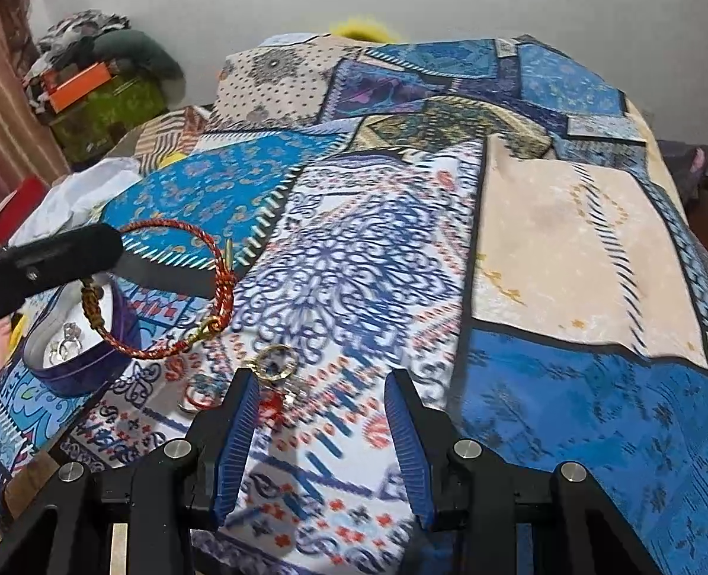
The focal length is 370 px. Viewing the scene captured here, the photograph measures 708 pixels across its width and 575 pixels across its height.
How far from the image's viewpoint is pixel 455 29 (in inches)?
43.47

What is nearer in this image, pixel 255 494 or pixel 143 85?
pixel 255 494

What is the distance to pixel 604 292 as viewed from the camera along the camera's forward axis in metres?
0.177

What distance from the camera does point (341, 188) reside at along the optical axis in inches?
11.81

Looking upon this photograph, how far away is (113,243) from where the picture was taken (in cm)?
11.8

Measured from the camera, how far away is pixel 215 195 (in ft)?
1.066

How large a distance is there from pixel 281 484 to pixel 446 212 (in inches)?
6.86

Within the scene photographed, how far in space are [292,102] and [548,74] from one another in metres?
0.470

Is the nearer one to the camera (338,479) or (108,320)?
(338,479)

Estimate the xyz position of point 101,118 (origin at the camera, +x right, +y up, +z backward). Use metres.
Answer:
(-1.060, 0.736, -1.166)

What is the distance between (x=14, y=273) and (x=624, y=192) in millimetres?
400

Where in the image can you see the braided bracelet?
[163, 288]

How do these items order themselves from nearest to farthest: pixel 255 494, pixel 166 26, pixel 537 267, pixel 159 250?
pixel 255 494, pixel 537 267, pixel 159 250, pixel 166 26

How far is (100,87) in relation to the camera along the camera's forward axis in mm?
1112

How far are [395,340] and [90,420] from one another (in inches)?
6.36

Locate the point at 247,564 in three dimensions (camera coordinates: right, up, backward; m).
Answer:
(-0.032, -0.091, -0.091)

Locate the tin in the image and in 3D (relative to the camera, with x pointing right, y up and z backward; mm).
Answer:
[91,365], at (-170, -52, -191)

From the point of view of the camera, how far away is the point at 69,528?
0.039 m

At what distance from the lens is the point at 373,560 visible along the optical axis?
92mm
